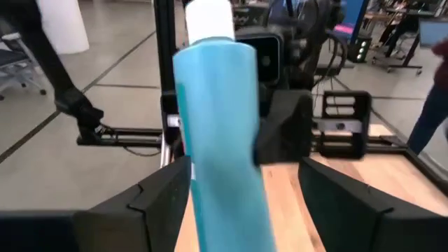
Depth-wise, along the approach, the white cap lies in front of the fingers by 39 mm.
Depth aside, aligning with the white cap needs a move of 19 mm to the left and 69 mm up.
